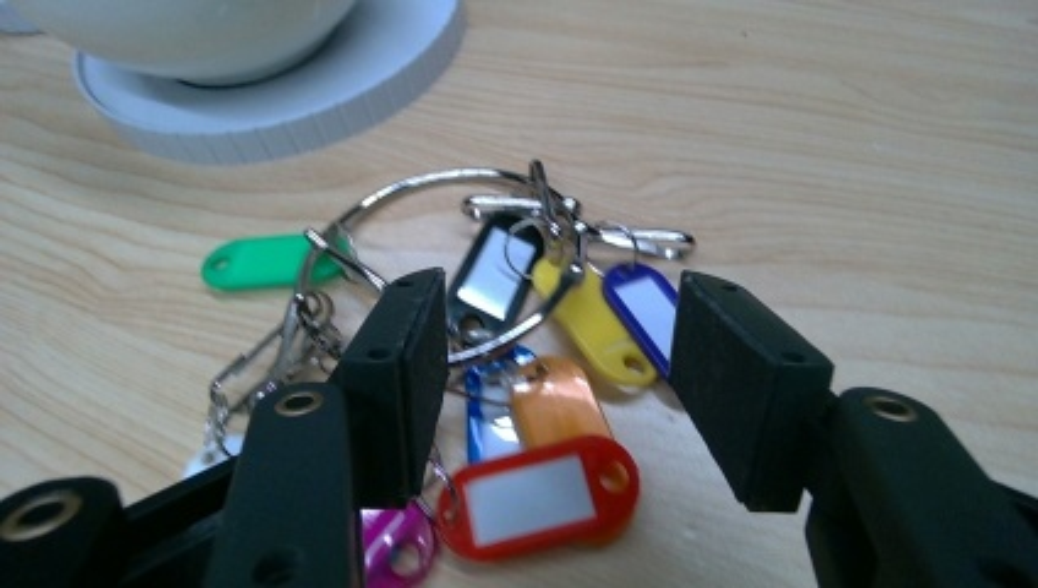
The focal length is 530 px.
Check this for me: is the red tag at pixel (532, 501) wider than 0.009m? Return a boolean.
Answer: True
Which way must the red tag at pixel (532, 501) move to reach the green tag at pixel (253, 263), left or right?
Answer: Left.
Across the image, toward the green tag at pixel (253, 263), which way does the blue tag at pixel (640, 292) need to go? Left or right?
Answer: Left.
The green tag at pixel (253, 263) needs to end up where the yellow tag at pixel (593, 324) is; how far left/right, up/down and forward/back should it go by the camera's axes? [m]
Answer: 0.105m right / 0.018m down / 0.020m back.
